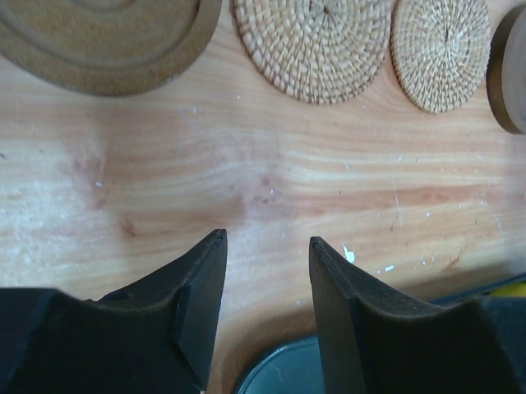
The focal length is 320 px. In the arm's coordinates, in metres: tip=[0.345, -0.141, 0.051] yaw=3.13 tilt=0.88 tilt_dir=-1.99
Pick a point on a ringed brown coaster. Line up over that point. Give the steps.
Ringed brown coaster: pixel (107, 37)
Where the gripper would land: (237, 225)
Error right in the image ≈ -0.066 m
Error up in the image ≈ 0.088 m
Image right, in the arm's axes = (cos(yaw), sin(yaw)) = (cos(3.13), sin(3.13)) = (-1.000, 0.012)
Image up, in the arm's axes = (-sin(yaw), cos(yaw)) = (-0.012, -1.000)
Move = error right × image right + error up × image up = -0.066 × (-1.000, 0.012) + 0.088 × (-0.012, -1.000) = (0.065, -0.089) m
New position = tip + move = (0.345, -0.141) + (0.065, -0.089) = (0.410, -0.230) m
Length of the move = √(0.065² + (-0.089)²) = 0.110 m
Lined up before the move (within 0.02 m)? 0.110 ≥ 0.02, so no
